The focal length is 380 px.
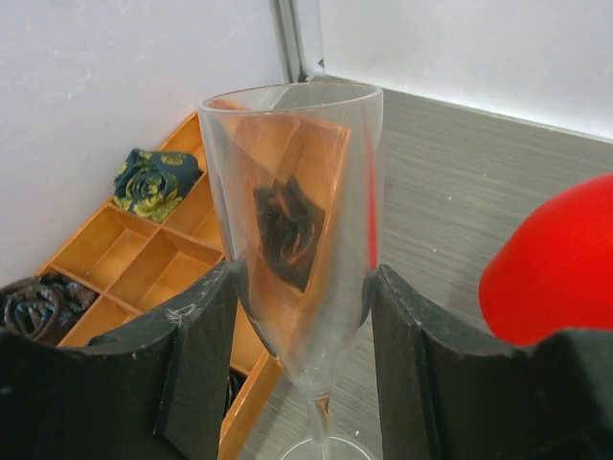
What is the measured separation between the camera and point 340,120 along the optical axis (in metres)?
0.092

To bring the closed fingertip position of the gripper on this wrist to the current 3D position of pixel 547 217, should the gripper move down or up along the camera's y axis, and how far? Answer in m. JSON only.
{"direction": "up", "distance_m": 0.024}

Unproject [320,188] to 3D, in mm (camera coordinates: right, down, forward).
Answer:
(4, -11, 96)

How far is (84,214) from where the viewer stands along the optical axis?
41.7 cm

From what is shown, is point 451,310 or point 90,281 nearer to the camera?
point 451,310

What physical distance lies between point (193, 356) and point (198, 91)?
0.468 m

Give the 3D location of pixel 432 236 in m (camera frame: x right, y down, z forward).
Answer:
(0.130, 0.005, 0.388)

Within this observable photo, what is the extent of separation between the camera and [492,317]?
20.3 cm

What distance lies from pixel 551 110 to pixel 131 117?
19.95 inches

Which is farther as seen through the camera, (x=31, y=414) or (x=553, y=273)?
(x=553, y=273)

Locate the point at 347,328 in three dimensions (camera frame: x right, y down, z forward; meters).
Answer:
(0.013, 0.032, 0.124)

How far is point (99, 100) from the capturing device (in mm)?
385

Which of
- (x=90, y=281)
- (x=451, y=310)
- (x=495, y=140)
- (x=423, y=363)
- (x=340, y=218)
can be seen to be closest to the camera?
(x=423, y=363)

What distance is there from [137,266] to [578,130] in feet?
1.764

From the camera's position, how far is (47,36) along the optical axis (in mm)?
327

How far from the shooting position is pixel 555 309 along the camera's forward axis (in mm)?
165

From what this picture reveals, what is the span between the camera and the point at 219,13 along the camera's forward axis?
470 millimetres

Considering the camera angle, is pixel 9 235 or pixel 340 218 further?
pixel 9 235

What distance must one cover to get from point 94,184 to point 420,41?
0.441 m

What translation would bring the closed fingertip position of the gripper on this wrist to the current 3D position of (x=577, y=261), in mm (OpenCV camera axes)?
(112, -5, 1)

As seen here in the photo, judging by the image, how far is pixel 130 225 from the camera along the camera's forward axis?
42.4cm

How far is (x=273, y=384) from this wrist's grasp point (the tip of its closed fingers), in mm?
201

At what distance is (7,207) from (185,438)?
14.70 inches

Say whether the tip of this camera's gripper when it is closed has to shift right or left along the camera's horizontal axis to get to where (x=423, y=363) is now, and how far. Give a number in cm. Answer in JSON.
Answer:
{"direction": "right", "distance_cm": 2.6}

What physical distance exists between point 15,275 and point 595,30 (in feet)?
2.122

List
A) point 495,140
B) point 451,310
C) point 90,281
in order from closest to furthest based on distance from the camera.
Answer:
point 451,310, point 90,281, point 495,140

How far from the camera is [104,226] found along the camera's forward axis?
41.6 cm
